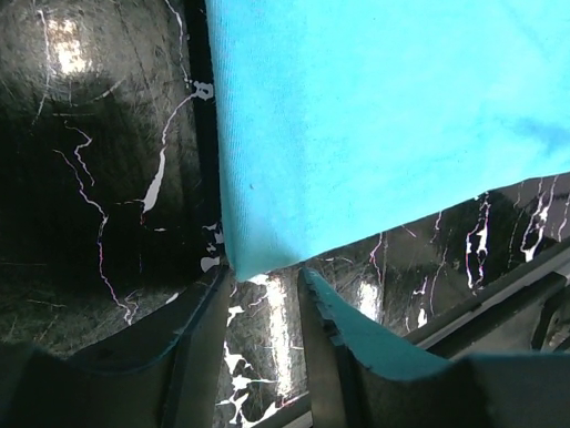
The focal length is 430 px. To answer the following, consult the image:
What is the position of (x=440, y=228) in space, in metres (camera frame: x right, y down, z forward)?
(0.078, 0.008, 0.220)

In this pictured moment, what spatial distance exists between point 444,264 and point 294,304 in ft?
0.328

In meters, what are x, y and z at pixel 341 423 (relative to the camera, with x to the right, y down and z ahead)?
(0.010, 0.038, 0.079)

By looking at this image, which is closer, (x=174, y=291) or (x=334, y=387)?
(x=334, y=387)

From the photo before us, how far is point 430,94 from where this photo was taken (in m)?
0.165

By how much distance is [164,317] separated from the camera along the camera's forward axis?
96 mm

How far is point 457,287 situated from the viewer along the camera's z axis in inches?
9.93

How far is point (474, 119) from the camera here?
0.605 ft

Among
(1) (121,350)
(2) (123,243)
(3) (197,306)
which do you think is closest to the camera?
(1) (121,350)

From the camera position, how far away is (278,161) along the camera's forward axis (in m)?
0.140

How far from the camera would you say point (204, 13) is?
117mm

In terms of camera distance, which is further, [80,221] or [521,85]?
[521,85]

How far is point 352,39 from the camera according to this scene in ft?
0.453

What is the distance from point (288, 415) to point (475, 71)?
0.565ft

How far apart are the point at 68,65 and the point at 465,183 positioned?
0.164m

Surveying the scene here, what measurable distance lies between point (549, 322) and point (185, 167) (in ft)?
1.076

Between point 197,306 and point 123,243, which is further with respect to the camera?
point 123,243

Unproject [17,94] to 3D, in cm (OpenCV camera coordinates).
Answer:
(-6.3, -2.8, 9.8)

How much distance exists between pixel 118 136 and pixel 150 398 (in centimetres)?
7.6

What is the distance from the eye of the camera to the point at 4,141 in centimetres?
10.0

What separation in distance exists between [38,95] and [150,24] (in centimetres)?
3.3

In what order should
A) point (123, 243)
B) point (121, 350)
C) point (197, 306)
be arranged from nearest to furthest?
point (121, 350) → point (197, 306) → point (123, 243)

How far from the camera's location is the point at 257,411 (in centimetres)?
18.9
